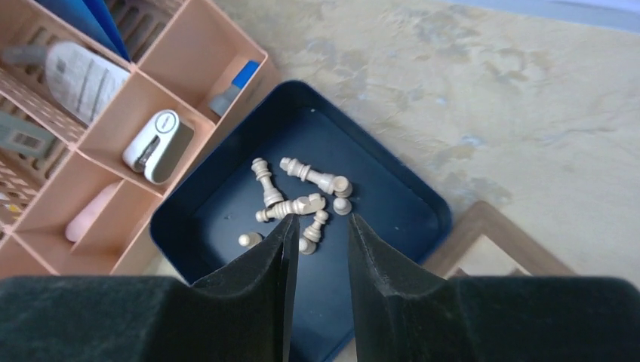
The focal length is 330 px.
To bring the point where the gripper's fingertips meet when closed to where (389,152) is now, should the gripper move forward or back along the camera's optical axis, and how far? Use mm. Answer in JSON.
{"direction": "forward", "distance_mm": 101}

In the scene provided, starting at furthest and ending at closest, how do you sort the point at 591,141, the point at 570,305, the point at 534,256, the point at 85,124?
the point at 85,124, the point at 591,141, the point at 534,256, the point at 570,305

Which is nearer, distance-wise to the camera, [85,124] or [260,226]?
[260,226]

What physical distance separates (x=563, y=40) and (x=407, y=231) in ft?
0.774

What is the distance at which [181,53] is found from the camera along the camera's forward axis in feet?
0.964

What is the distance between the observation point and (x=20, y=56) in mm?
387

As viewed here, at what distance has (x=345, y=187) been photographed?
0.909 feet

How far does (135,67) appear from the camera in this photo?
264 millimetres

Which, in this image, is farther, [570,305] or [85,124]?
[85,124]

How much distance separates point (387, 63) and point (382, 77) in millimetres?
16

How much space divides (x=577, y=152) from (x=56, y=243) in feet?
1.491

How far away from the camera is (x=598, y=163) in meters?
0.281

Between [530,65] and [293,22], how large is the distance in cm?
24.3

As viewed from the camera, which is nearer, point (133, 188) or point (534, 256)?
point (534, 256)

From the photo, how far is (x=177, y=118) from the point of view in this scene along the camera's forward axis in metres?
0.289

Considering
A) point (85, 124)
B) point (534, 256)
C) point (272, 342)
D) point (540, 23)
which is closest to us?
point (272, 342)

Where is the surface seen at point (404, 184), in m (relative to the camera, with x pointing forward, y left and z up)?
(0.300, -0.071, 0.002)

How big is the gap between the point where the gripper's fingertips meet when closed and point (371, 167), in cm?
16.8

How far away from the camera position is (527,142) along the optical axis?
294 mm

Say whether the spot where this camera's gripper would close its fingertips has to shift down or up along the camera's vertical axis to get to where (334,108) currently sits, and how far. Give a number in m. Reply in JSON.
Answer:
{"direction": "up", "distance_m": 0.079}

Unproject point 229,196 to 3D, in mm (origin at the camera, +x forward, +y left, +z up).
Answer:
(323, 96, -10)

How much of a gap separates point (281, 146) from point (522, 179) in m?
0.224

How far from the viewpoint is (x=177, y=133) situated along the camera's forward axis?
0.957ft

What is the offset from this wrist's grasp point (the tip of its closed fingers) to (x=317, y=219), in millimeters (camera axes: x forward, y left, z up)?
(142, 6, -14)

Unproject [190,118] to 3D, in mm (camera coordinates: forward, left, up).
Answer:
(305, 127, 64)

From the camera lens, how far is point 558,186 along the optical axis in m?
0.283
